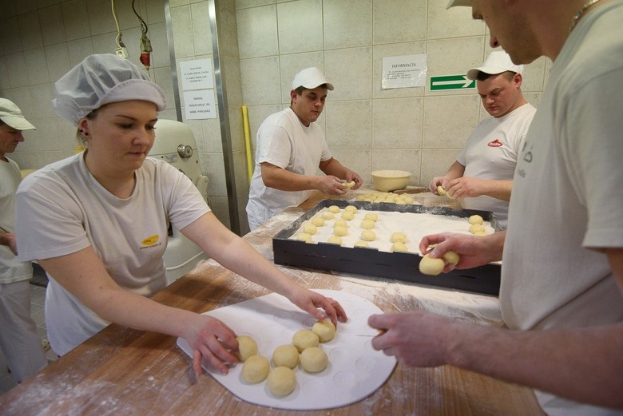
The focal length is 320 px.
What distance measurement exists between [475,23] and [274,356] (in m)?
2.79

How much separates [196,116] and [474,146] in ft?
8.28

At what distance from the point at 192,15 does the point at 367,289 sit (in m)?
2.96

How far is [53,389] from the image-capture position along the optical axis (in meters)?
0.80

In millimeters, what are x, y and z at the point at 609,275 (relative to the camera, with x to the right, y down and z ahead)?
(550, 124, 579)

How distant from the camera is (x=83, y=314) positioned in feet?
3.88

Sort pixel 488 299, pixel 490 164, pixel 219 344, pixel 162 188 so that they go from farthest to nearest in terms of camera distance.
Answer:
pixel 490 164 → pixel 162 188 → pixel 488 299 → pixel 219 344

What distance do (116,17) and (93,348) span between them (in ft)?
11.2

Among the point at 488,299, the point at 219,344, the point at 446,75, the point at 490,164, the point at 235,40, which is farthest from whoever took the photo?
the point at 235,40

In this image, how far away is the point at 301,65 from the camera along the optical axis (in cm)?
302

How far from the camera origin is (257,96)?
3.25 metres

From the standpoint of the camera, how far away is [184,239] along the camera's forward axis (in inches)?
98.6

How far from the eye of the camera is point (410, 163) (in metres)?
2.92

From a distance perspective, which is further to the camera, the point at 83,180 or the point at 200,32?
the point at 200,32

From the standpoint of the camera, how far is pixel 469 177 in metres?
1.87

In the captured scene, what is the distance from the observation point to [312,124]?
2.57 meters

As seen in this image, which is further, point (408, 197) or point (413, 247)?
point (408, 197)

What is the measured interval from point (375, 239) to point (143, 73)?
120 centimetres

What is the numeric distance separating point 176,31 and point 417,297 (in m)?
3.18

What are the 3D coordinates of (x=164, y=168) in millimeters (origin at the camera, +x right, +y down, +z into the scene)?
(-616, -166, 1374)

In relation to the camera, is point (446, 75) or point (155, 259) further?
point (446, 75)

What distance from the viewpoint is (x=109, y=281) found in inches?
40.3

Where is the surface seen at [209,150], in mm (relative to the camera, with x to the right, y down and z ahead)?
(-1012, -576, 3232)
